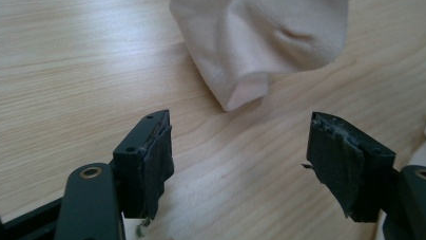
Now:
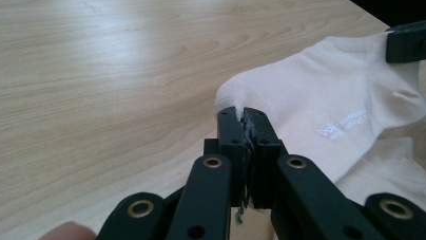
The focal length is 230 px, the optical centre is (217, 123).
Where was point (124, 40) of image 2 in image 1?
[143, 13]
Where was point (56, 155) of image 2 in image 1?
[60, 154]
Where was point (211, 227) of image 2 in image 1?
on the gripper
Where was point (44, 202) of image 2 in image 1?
hidden
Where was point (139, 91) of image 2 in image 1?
[164, 71]
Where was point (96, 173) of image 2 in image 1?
hidden
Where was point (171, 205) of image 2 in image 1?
on the gripper
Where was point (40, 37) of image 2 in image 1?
[44, 11]
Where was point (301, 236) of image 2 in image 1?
on the gripper
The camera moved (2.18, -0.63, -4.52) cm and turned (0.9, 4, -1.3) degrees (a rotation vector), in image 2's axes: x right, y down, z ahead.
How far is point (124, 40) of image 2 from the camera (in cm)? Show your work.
In image 1: (143, 13)
Lens distortion: small
Corrected for the turn = (143, 13) rotated by (-0.9, -4, 1.3) degrees = (128, 13)
Shift in y = 13 − 40 = -27 px
Pixels from centre = 13 − 123 = -110 px
Depth = (focal length × move down − pixels from centre × move ahead) / shift = (230 × (-0.63) − (-110) × (-4.52)) / (-27) = (-144.9 − 497.2) / (-27) = -642.1 / (-27) = 23.8 cm
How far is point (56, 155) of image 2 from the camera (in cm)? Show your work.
In image 1: (60, 154)
Lens distortion: small
Corrected for the turn = (60, 154) rotated by (-0.9, -4, 1.3) degrees = (34, 155)
Shift in x = 34 − 56 = -22 px
Pixels from centre = 34 − 217 = -183 px
Depth = (focal length × move right − pixels from centre × move ahead) / shift = (230 × 2.18 − (-183) × (-4.52)) / (-22) = (501.4 − 827.16) / (-22) = -325.76 / (-22) = 14.8 cm
